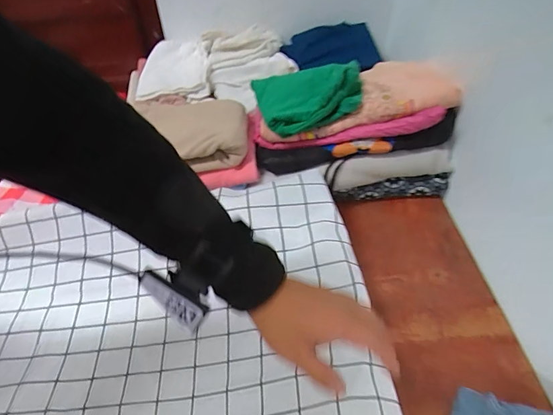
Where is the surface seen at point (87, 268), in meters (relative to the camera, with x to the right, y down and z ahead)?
(-0.311, 0.101, 0.619)

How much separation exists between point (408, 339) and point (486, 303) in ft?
0.471

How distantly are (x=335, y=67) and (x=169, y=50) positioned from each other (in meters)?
0.546

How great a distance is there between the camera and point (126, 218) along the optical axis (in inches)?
13.36

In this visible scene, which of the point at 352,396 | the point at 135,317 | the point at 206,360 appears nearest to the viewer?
the point at 352,396

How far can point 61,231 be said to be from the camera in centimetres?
64.5

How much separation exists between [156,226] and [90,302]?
34.1 cm

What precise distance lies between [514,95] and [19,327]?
0.866 metres

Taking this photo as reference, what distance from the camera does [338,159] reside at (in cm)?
67.0

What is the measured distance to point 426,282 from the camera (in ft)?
1.999

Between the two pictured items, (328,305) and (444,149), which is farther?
(444,149)

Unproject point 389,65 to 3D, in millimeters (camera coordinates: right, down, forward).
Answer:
(218, -273, 721)

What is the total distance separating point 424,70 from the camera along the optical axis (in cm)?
71.1

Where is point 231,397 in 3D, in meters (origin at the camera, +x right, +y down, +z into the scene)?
(-0.057, 0.242, 0.476)

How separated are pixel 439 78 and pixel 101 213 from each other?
26.07 inches

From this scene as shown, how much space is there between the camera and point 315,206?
2.037 feet

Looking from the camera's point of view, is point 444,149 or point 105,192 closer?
point 105,192

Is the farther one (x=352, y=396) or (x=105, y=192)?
(x=352, y=396)

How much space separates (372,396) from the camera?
41.7 cm

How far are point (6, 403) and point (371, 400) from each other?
1.529 feet

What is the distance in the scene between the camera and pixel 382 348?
0.330 meters

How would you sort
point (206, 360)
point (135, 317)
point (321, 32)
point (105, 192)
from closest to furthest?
point (105, 192), point (206, 360), point (135, 317), point (321, 32)

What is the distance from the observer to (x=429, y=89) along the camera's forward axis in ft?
2.465
